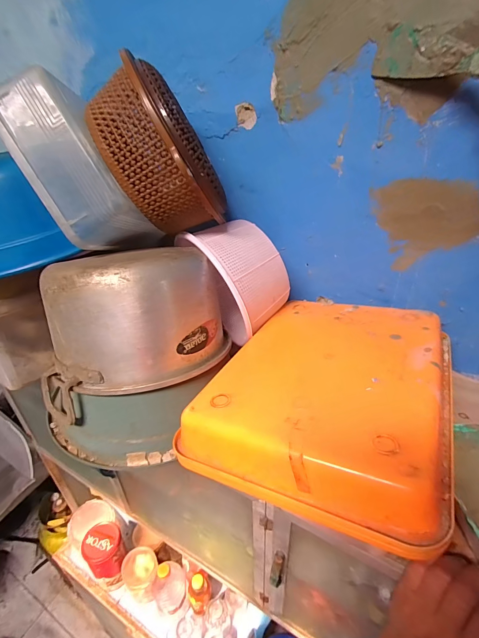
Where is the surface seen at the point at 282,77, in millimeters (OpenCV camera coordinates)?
(59, -329, 441)

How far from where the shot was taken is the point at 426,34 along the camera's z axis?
13.48 inches

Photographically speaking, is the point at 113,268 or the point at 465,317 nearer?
the point at 113,268

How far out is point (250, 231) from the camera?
0.490 meters

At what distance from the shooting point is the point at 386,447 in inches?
10.57

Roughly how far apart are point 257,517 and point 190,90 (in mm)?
634

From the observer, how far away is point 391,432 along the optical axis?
0.283 m

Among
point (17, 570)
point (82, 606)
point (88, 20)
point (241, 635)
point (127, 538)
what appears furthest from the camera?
point (17, 570)

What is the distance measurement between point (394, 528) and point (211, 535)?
1.307ft

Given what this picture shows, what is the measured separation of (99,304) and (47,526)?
56.24 inches

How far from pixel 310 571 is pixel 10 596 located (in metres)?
2.053

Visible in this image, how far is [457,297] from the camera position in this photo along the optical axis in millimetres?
470

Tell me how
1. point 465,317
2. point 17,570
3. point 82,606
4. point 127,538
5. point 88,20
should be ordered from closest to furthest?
1. point 465,317
2. point 88,20
3. point 127,538
4. point 82,606
5. point 17,570

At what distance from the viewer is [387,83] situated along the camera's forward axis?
389 mm

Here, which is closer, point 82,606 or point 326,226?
point 326,226

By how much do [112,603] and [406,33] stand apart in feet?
4.444

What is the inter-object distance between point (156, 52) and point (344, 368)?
55.5 centimetres

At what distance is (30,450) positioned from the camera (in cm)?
136.2

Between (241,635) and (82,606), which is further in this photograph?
(82,606)

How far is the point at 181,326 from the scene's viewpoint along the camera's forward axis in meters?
0.398

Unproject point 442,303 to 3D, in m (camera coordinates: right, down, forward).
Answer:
(0.303, -0.023, 0.483)

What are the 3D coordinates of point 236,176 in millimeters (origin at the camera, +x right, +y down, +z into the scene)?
(-6, -242, 548)

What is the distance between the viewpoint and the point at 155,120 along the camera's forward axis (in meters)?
0.344
